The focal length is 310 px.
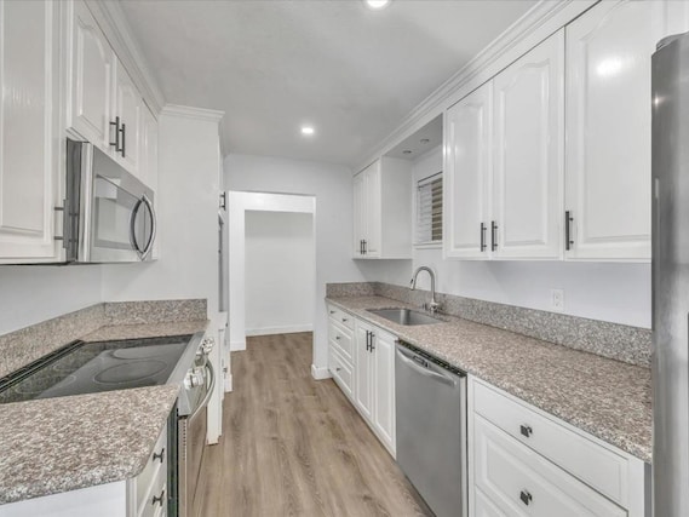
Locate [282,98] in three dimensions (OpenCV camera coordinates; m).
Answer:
(-0.42, -1.08, 2.12)

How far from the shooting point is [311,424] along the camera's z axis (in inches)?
100

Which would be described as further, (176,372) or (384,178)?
(384,178)

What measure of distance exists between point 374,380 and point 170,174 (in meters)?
2.09

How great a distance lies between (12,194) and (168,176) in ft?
5.12

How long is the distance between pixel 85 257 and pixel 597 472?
5.42 ft

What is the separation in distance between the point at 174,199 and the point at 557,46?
2341 mm

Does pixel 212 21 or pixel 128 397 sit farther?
pixel 212 21

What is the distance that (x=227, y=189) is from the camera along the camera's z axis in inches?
126

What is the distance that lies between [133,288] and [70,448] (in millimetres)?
1677

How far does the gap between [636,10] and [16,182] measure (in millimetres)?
1917

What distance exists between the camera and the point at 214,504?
1.72 metres

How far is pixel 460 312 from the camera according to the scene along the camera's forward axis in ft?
7.61

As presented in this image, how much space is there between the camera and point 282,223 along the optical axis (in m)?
5.54

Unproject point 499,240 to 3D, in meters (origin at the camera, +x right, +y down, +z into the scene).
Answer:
(0.79, -0.09, 1.61)

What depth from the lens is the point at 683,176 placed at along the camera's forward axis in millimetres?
499

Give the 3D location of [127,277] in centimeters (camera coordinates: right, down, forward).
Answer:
(-149, 13, 214)

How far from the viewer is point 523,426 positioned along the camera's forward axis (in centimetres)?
109

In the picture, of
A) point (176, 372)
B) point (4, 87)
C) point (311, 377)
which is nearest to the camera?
point (4, 87)

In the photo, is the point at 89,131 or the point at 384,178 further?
the point at 384,178

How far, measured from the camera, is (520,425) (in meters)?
1.11

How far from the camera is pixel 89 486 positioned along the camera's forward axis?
2.14 ft

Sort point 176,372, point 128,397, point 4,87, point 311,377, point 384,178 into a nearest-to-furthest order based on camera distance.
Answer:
point 4,87, point 128,397, point 176,372, point 384,178, point 311,377
